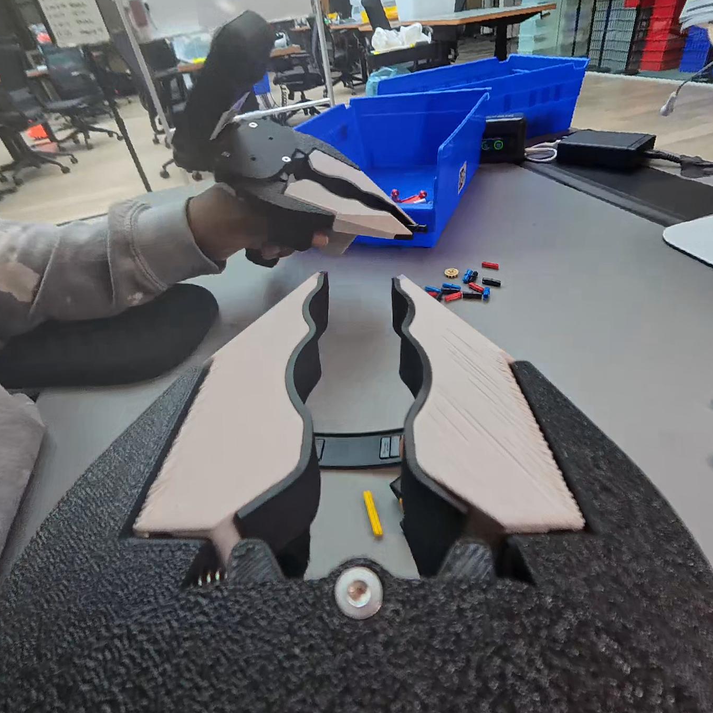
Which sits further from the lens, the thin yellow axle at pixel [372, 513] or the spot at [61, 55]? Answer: The spot at [61, 55] sits farther back.
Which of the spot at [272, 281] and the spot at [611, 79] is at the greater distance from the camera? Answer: the spot at [611, 79]
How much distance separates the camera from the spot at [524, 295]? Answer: 34.9 cm from the camera.
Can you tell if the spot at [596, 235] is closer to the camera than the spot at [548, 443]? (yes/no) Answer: no
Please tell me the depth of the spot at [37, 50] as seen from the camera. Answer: Looks like 391.6 cm.
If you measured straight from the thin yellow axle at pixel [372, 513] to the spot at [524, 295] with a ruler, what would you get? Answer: Just about 22.7 cm.
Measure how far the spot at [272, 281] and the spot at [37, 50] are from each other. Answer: Somewhere around 543.5 cm.
